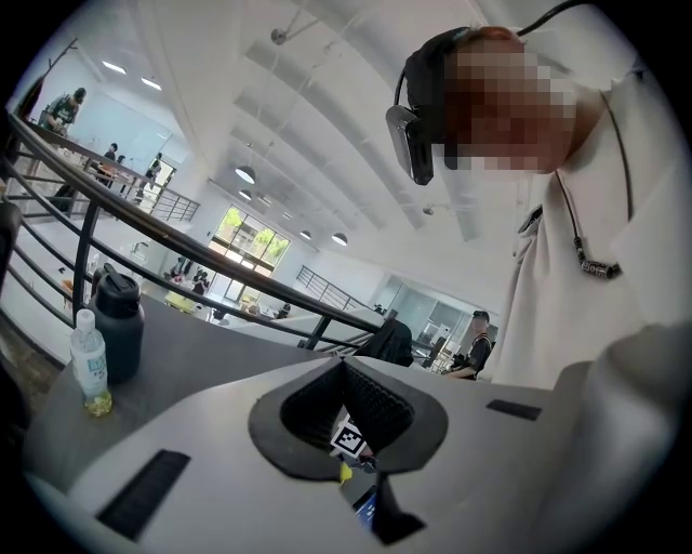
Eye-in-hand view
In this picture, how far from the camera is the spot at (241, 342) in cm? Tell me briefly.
Estimated at 57.0 cm.
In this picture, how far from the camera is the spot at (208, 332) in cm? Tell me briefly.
Estimated at 48.2 cm.
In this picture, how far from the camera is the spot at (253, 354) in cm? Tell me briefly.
Estimated at 55.3 cm.
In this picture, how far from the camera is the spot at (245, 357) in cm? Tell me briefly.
Estimated at 51.0 cm.
